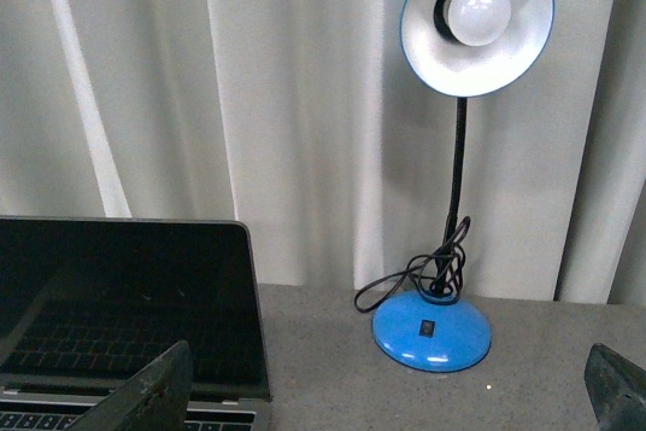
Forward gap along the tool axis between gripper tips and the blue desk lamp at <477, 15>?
The blue desk lamp at <477, 15>: 12.9 in.

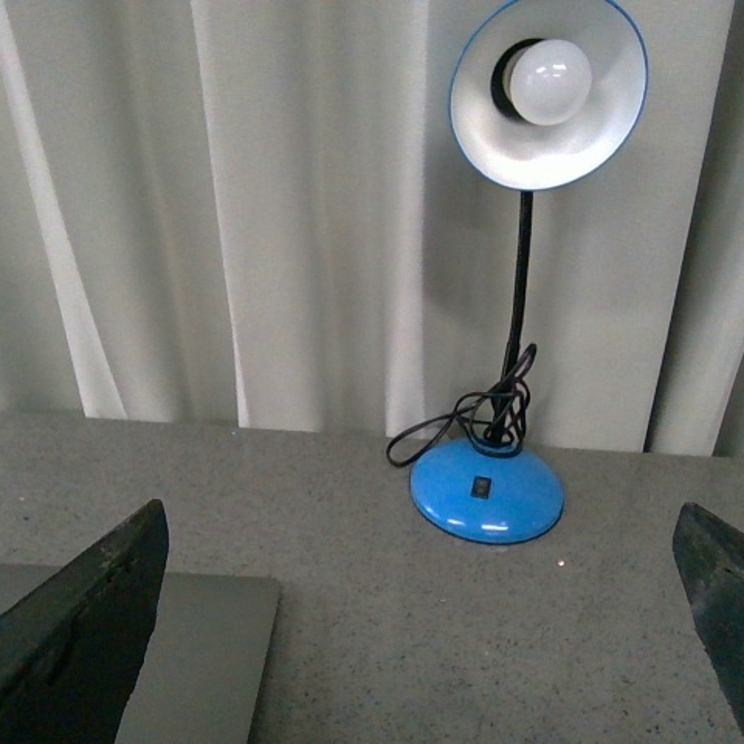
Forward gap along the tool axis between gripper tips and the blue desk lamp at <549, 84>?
The blue desk lamp at <549, 84>: 12.9 in.

